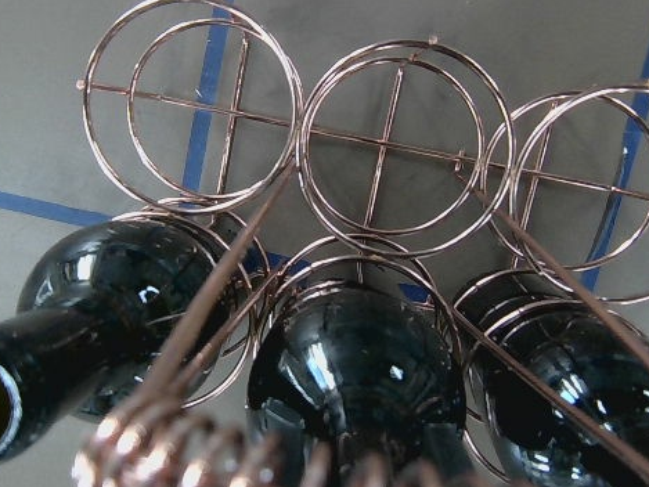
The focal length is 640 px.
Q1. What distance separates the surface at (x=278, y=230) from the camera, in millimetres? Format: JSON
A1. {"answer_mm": 377}

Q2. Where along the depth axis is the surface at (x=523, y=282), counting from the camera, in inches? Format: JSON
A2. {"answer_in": 12.7}

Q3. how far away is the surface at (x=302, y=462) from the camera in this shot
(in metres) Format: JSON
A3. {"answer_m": 0.145}

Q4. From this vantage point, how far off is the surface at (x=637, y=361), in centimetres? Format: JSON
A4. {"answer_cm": 22.4}

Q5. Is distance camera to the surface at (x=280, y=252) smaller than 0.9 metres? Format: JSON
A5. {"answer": true}

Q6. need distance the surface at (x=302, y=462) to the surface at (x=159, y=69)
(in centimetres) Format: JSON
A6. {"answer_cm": 27.8}

